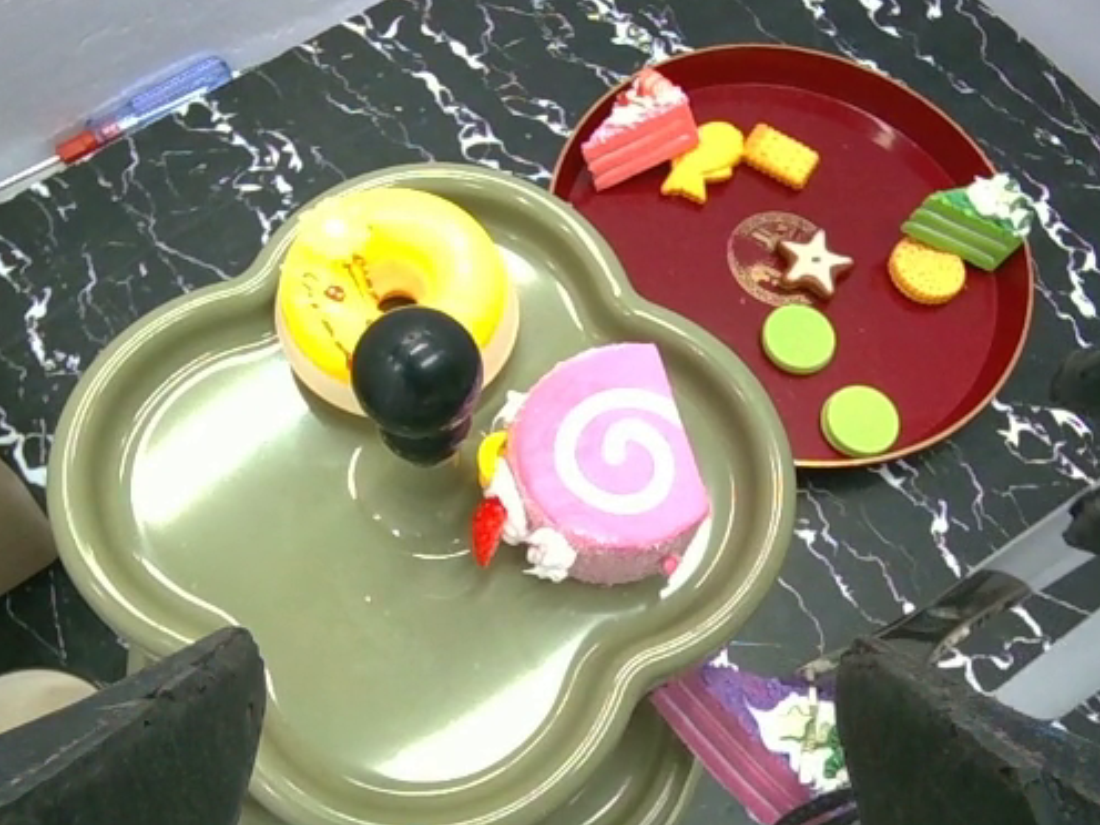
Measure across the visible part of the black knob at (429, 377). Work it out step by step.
Physical span ≈ 2.8 cm
Opposite edges: (370, 416), (476, 347)
Span in pixels = sqrt((476 - 370)^2 + (416 - 347)^2) = 126 px
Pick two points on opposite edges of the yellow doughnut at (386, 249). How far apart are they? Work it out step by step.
Physical span ≈ 6.4 cm
Opposite edges: (279, 322), (503, 267)
Span in pixels = sqrt((503 - 279)^2 + (322 - 267)^2) = 231 px
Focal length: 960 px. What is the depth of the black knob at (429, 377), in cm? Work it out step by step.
Distance = focal length * physical span / span in pixels = 960 * 2.8 / 126 = 21.3 cm
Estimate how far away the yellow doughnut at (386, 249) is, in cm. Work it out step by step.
Distance = focal length * physical span / span in pixels = 960 * 6.4 / 231 = 26.6 cm
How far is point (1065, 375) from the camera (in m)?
0.198
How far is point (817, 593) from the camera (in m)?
0.536
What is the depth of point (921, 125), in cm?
63.4
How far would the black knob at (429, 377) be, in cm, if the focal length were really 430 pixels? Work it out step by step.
Distance = focal length * physical span / span in pixels = 430 * 2.8 / 126 = 9.6 cm
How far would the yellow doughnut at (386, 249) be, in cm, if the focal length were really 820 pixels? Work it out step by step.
Distance = focal length * physical span / span in pixels = 820 * 6.4 / 231 = 22.7 cm
